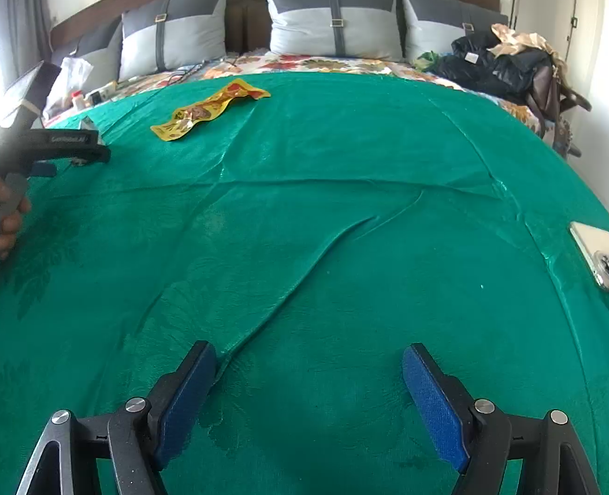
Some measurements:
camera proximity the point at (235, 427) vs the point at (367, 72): point at (235, 427)
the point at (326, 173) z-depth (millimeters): 212
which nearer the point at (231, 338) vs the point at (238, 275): point at (231, 338)
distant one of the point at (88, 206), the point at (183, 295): point at (88, 206)
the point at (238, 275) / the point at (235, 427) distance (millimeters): 77
